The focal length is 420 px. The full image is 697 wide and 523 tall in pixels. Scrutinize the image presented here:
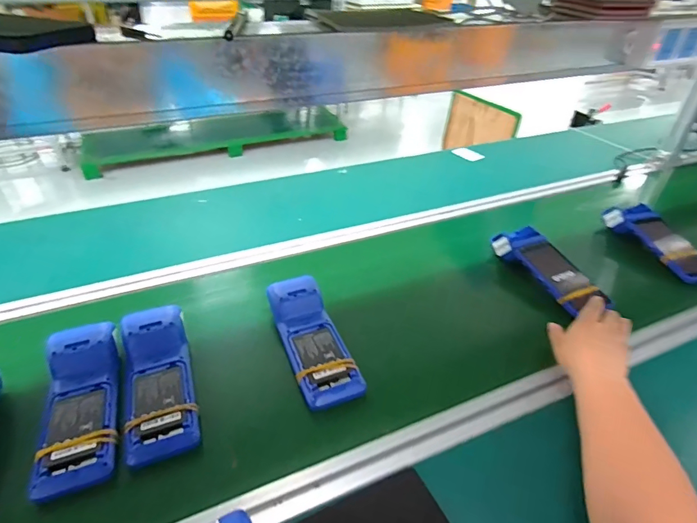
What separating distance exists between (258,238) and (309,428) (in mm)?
482

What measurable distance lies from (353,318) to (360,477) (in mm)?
471

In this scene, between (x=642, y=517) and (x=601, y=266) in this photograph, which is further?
(x=601, y=266)

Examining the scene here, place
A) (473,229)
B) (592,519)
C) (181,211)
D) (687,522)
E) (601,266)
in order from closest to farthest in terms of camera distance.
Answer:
(687,522), (592,519), (473,229), (181,211), (601,266)

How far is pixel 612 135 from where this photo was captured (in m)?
1.526

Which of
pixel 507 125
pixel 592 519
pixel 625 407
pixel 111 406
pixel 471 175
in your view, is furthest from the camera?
pixel 507 125

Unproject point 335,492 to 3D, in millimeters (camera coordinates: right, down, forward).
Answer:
(-15, 254, 457)

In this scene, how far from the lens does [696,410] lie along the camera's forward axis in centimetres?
90.3

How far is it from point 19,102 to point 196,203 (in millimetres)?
371

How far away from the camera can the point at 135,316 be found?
1.960 feet

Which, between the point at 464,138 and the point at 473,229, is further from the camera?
the point at 464,138

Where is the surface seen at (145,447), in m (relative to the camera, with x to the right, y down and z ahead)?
(-0.231, 0.211, 0.472)

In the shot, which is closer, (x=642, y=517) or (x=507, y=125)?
(x=642, y=517)

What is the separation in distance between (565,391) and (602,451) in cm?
14.1

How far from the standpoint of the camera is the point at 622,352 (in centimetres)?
52.3

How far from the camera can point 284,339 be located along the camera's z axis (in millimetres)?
614

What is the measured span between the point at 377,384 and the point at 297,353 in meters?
0.368

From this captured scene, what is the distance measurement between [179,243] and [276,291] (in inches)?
19.42

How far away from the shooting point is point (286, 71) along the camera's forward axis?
38.0 cm

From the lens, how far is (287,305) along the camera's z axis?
62.9 cm

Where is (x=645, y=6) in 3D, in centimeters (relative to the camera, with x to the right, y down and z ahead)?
(34.2, -29.4, 47.9)

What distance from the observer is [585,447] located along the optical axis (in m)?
0.423

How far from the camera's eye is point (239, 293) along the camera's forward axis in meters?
0.884
